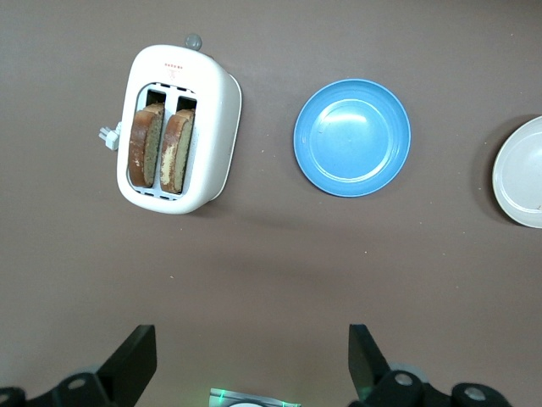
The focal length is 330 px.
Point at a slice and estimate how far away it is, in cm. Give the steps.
Position in the image: (146, 127)
Opposite edges: (137, 186), (150, 105)
Size in the image = sqrt((150 - 137)^2 + (186 - 105)^2) = 82 px
Real size: about 10.2 cm
Depth = focal length * real size / size in the image = 330 * 10.2 / 82 = 41.0 cm
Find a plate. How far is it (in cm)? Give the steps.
Position in the image: (352, 126)
Opposite edges: (352, 79), (352, 197)
Size in the image = 197 - 79 = 118 px
Real size: about 19.9 cm
Depth = focal length * real size / size in the image = 330 * 19.9 / 118 = 55.7 cm
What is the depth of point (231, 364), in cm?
68.0
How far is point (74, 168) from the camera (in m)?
0.615
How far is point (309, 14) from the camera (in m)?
0.546
